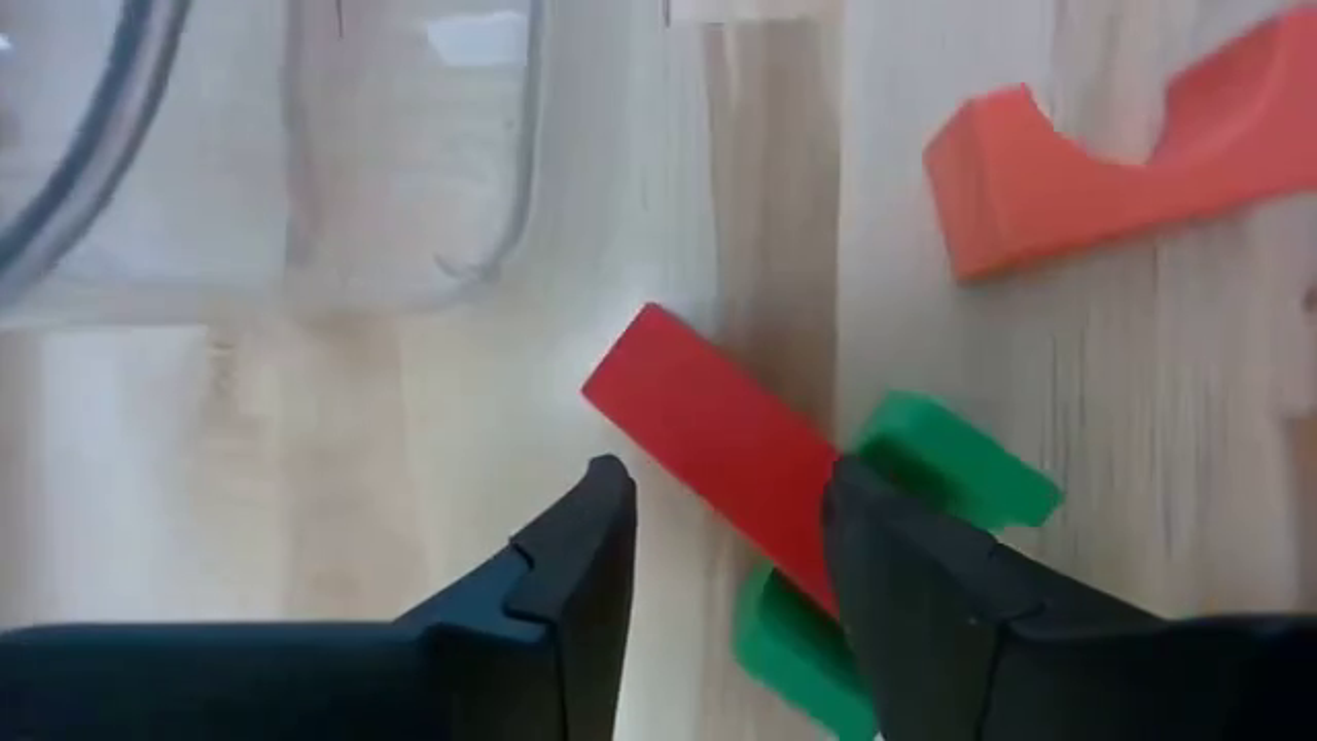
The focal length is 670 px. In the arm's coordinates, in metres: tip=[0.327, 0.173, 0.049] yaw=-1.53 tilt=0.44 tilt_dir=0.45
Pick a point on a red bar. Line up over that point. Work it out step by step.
Red bar: pixel (719, 453)
Spot straight below the gripper: (733, 485)
Offset right in the picture ≈ -0.003 m
Offset up in the picture ≈ 0.005 m
Picture right, in the arm's axes = (cos(yaw), sin(yaw)) = (cos(-1.53), sin(-1.53)) = (0.041, -0.999)
Picture up, in the arm's axes = (-sin(yaw), cos(yaw)) = (0.999, 0.041)
Move = offset right · picture right + offset up · picture up = -0.003 · (0.041, -0.999) + 0.005 · (0.999, 0.041) = (0.005, 0.003) m
Goal = tip + move = (0.327, 0.173) + (0.005, 0.003) = (0.332, 0.176) m
Length of the move = √(0.005² + 0.003²) = 0.006 m
Lined up already (within 0.02 m)? 0.006 < 0.02, so yes
